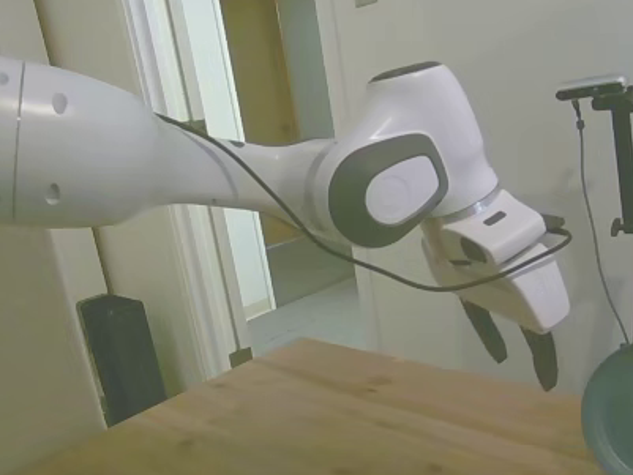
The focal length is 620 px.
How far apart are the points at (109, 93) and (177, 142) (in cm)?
9.9
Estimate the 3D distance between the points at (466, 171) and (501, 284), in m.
0.11
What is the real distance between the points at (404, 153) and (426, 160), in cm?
2.2
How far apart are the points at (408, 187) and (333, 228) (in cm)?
7.0
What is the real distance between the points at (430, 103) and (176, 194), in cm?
22.7
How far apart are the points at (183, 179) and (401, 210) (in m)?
0.19
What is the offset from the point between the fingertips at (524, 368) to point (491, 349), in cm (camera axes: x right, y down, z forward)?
-3.2, -1.8, 2.6
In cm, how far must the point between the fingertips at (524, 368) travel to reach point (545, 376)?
5.2
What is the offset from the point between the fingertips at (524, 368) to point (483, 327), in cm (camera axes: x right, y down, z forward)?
-4.3, -4.4, 1.5
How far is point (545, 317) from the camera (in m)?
0.55
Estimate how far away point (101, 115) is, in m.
0.39
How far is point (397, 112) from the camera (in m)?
0.52
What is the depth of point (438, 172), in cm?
52.1
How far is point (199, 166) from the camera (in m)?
0.54
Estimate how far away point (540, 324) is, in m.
0.55
